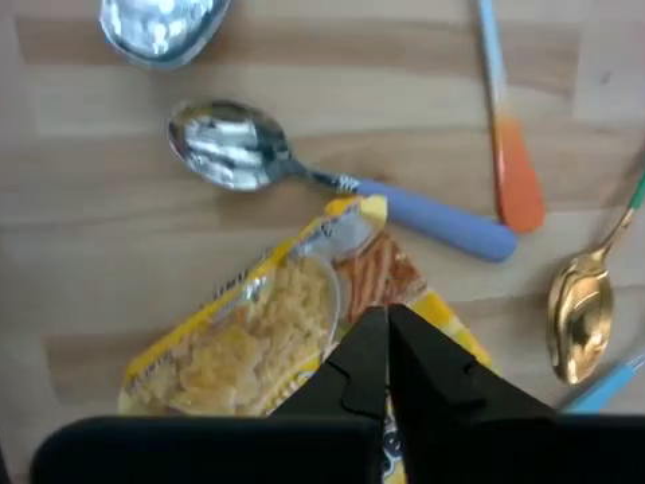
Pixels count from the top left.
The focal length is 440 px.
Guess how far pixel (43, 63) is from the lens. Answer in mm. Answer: 175 millimeters
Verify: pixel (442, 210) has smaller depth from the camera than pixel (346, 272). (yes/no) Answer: No
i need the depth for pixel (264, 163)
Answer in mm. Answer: 191 millimeters
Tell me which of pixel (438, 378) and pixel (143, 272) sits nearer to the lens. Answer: Pixel (438, 378)
